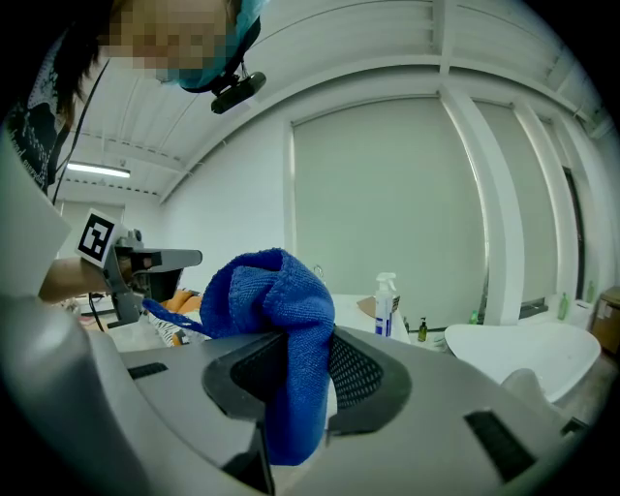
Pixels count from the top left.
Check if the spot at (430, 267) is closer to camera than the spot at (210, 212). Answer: yes
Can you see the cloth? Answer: yes
